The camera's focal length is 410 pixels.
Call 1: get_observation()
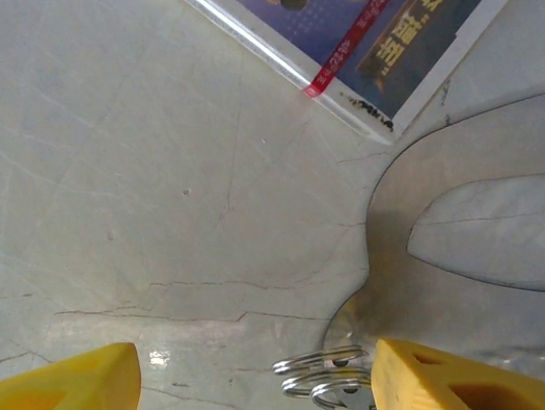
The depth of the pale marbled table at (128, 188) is ten centimetres.
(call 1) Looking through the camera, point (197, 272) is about ten centimetres away.
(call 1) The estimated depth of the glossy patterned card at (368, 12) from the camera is seven centimetres.
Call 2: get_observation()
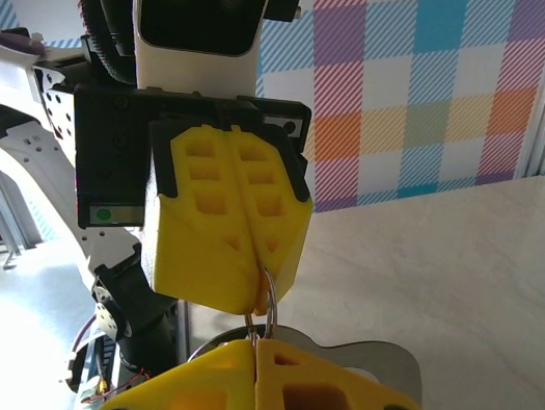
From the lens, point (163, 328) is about forty-five centimetres away.
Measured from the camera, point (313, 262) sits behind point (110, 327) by twenty-three centimetres.
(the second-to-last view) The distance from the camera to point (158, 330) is eleven centimetres.
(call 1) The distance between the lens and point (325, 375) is eleven centimetres.
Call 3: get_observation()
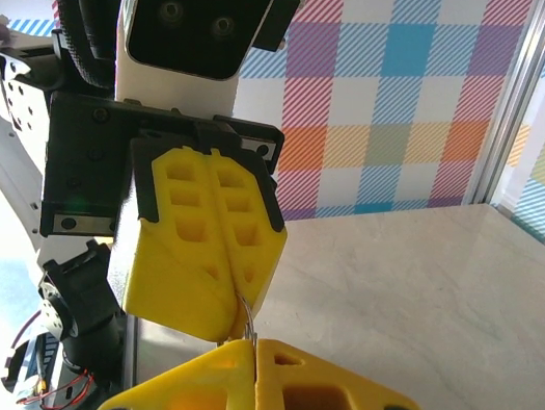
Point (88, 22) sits nineteen centimetres from the camera.
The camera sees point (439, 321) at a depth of fifty-seven centimetres.
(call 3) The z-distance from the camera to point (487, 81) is seventy-nine centimetres.
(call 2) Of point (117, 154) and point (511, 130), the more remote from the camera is point (511, 130).
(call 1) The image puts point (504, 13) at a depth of nine centimetres.
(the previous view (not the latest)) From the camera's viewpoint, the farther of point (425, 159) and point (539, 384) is point (425, 159).
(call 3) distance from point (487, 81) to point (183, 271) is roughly eighty-five centimetres
